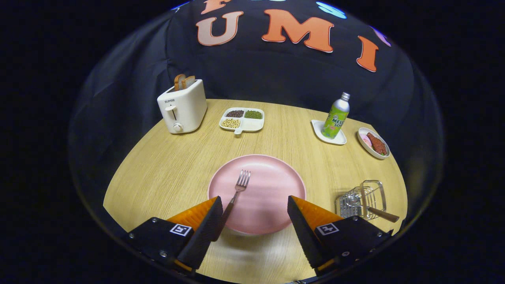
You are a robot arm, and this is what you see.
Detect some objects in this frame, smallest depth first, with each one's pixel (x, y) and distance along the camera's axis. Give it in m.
1. pink plate: [261, 208]; 0.235 m
2. fork: [241, 184]; 0.272 m
3. bread slice: [179, 79]; 0.320 m
4. green bottle: [339, 111]; 0.325 m
5. white toaster: [182, 111]; 0.334 m
6. bread slice: [189, 81]; 0.341 m
7. white divided dish: [246, 125]; 0.432 m
8. white divided dish: [317, 126]; 0.465 m

